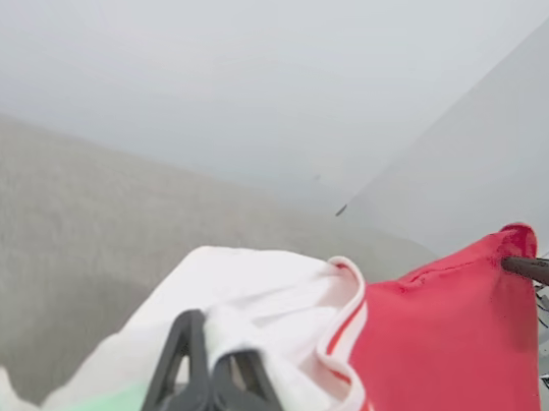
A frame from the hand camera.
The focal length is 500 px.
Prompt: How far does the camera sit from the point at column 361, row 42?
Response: 22.1 inches

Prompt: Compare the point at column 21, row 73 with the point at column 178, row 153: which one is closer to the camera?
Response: the point at column 21, row 73

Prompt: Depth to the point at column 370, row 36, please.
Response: 22.0 inches

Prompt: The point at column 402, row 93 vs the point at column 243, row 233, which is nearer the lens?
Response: the point at column 243, row 233

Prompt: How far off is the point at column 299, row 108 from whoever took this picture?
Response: 23.3 inches

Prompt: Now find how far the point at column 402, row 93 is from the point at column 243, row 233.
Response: 13.3 inches

